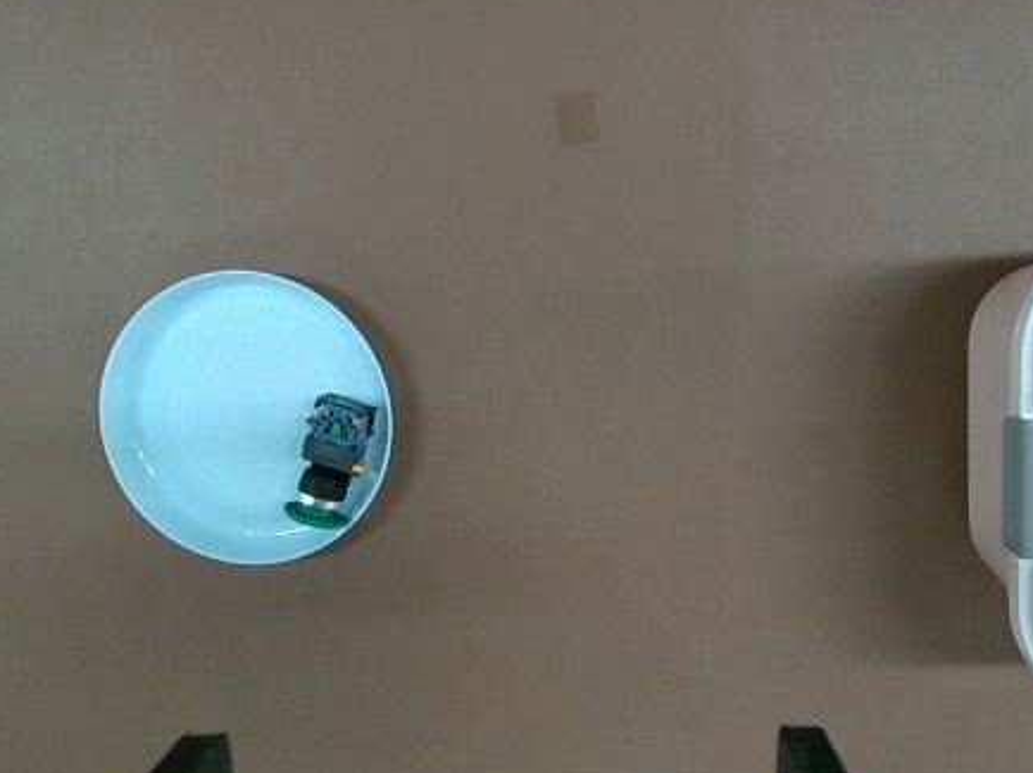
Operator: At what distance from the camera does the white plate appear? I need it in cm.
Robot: Around 57.6 centimetres
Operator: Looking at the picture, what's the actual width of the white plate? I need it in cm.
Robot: Around 18.1 centimetres
